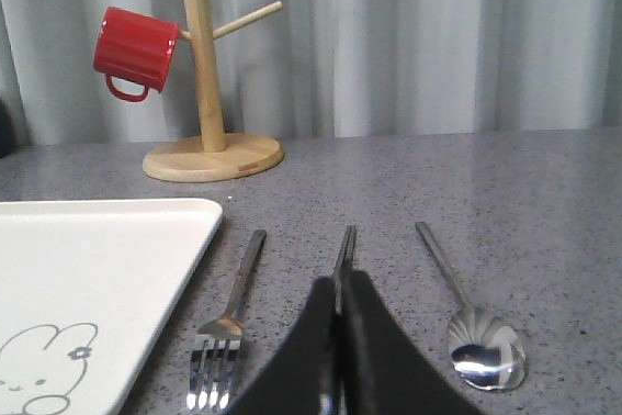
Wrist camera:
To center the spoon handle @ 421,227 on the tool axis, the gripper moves 6.2 cm right and 11.5 cm down.
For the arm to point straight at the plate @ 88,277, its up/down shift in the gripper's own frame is 12.3 cm down.
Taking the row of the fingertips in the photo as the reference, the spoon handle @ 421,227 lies above it.
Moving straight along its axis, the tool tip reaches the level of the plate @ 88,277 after 21.1 cm.
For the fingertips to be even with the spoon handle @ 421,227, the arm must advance 26.8 cm.
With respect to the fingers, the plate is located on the left.
